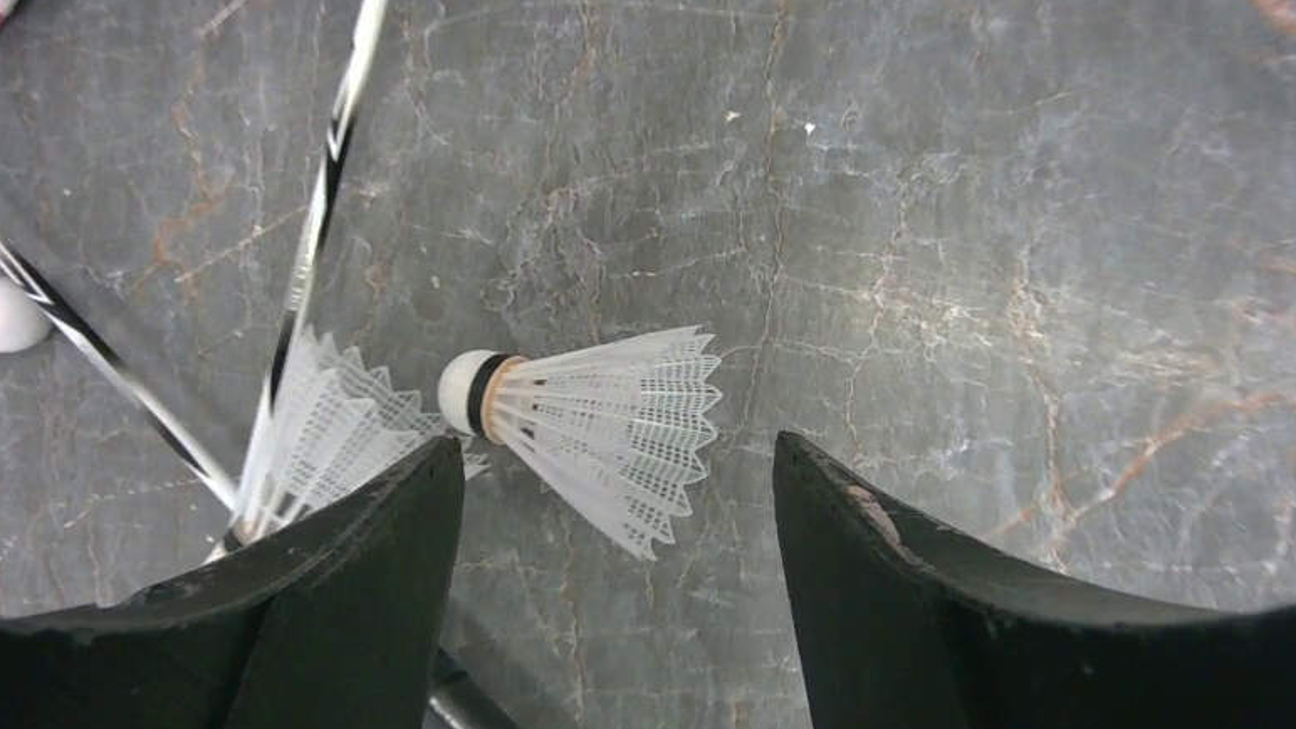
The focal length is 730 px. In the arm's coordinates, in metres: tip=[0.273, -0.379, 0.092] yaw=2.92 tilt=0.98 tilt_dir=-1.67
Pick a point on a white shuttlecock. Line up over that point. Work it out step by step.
White shuttlecock: pixel (591, 410)
Spot straight below the gripper: (667, 442)
Error right in the picture: about -0.023 m
Error up in the picture: about 0.010 m
Picture right, in the arm's axes = (cos(yaw), sin(yaw)) = (cos(2.92), sin(2.92)) = (-0.976, 0.220)
Picture up, in the arm's axes = (-sin(yaw), cos(yaw)) = (-0.220, -0.976)
Move = error right * picture right + error up * picture up = -0.023 * (-0.976, 0.220) + 0.010 * (-0.220, -0.976) = (0.020, -0.015) m
New position = tip + move = (0.273, -0.379) + (0.020, -0.015) = (0.293, -0.394) m
Length of the move = sqrt(0.020^2 + (-0.015)^2) = 0.025 m
Lined up already (within 0.02 m)? 0.025 >= 0.02, so no
